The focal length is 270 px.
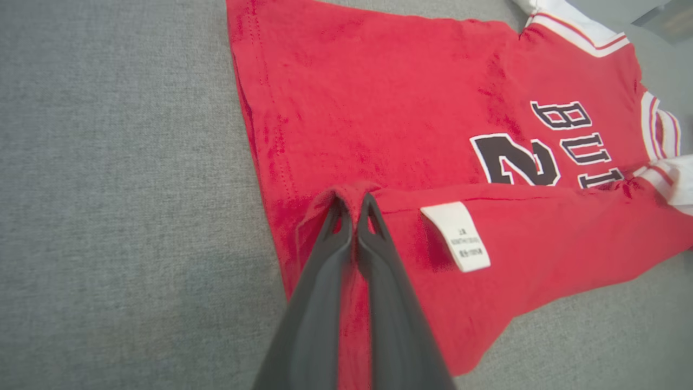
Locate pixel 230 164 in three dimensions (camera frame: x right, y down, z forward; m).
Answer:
(-0.060, -0.012, 0.135)

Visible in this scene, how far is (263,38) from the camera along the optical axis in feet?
0.525

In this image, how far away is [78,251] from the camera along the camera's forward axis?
4.30 inches

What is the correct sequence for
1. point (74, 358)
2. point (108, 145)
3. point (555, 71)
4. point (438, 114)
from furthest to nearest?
point (555, 71), point (438, 114), point (108, 145), point (74, 358)

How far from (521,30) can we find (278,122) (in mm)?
246

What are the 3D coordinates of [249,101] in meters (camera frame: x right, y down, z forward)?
(-0.053, -0.047, 0.143)

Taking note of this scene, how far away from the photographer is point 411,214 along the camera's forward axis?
5.64 inches

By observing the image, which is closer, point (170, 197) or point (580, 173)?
point (170, 197)

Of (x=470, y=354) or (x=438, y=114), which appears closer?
(x=470, y=354)

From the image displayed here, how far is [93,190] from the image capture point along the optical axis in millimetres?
116

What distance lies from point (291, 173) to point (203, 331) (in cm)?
8.4

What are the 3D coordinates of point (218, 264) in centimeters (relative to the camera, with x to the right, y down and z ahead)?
(-6.0, 3.6, 12.3)

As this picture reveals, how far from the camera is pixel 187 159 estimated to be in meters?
0.130

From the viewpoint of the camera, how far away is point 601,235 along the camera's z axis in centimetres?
18.7

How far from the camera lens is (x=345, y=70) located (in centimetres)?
17.3

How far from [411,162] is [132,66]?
16.5cm

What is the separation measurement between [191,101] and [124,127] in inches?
1.32

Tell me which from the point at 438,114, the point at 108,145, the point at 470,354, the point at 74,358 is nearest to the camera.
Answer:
the point at 74,358

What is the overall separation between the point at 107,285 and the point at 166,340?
3.5cm

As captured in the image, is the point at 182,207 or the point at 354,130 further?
the point at 354,130

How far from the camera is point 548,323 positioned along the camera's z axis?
0.166 metres

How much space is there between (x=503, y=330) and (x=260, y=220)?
6.15 inches

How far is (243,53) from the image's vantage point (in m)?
0.151
